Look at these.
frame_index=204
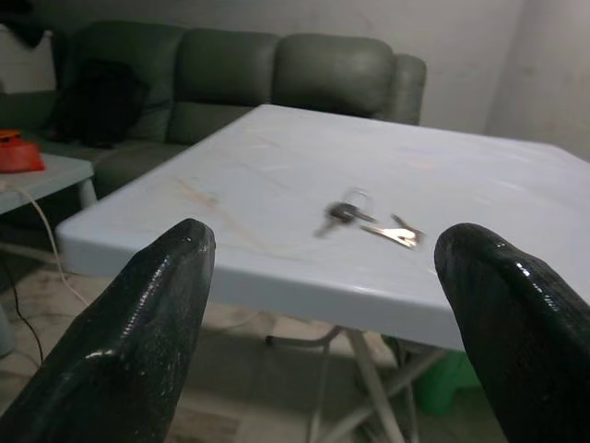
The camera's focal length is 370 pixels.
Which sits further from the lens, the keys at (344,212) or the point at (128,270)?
the keys at (344,212)
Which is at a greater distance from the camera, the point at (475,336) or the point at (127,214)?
the point at (127,214)
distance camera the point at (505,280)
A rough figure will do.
7 cm
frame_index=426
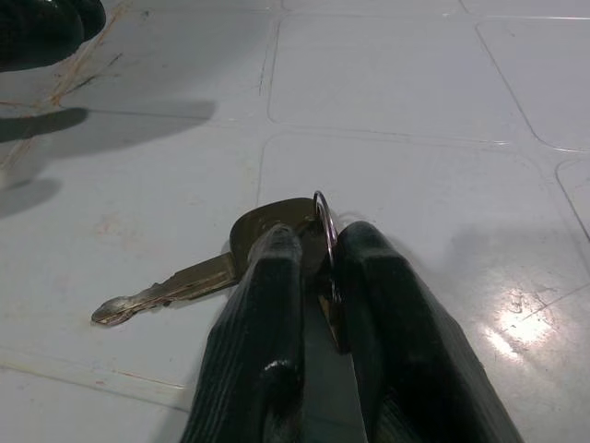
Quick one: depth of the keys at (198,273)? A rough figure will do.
11 cm
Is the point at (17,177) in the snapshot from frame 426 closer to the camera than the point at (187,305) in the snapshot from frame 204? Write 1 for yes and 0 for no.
0
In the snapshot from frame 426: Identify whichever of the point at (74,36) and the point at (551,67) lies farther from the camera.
the point at (551,67)
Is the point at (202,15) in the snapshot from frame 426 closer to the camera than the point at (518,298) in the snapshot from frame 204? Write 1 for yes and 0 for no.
0
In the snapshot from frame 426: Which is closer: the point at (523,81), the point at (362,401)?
the point at (362,401)
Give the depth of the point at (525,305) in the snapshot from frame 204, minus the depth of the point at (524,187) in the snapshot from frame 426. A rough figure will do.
-7 cm
